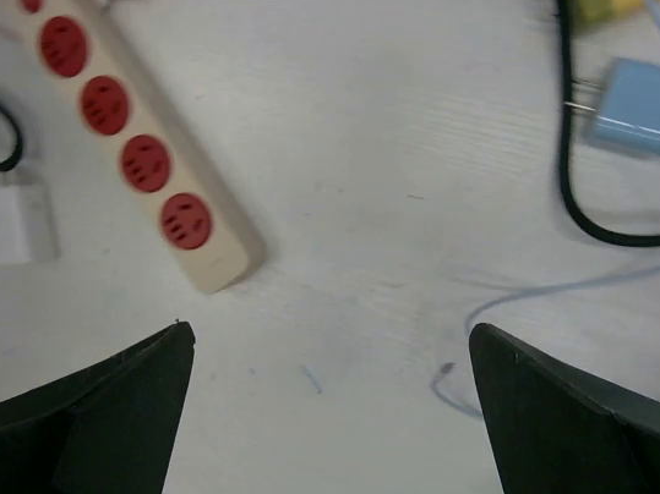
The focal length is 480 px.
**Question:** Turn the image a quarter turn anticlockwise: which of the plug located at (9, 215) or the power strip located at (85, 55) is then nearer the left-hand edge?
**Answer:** the power strip

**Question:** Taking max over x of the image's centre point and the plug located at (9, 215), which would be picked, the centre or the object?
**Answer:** the centre

